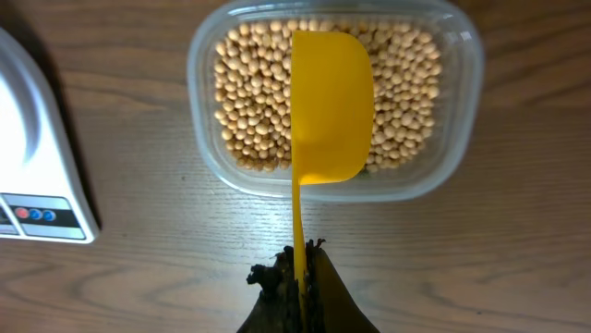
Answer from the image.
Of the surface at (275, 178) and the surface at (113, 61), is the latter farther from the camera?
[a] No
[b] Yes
[b] Yes

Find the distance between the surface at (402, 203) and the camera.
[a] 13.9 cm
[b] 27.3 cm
[b] 27.3 cm

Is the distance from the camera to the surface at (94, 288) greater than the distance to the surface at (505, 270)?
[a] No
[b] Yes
[b] Yes

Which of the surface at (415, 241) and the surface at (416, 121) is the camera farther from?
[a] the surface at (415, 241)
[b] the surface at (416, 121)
[a] the surface at (415, 241)

